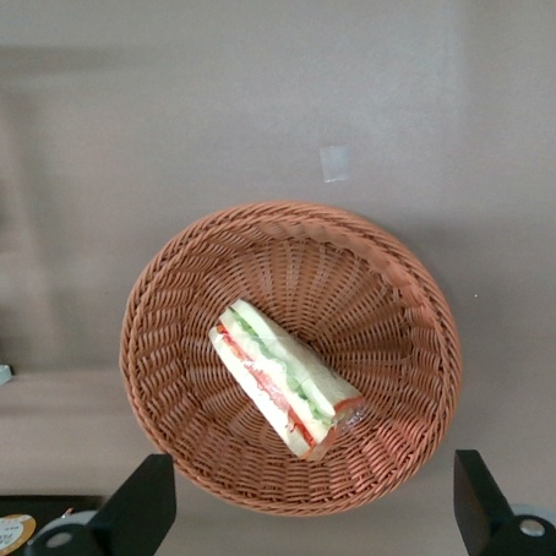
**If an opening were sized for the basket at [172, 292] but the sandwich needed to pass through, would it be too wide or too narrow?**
too wide

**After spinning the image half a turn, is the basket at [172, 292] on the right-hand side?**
yes

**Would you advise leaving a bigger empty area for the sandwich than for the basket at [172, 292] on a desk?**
no

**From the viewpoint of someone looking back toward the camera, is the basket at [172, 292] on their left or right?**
right

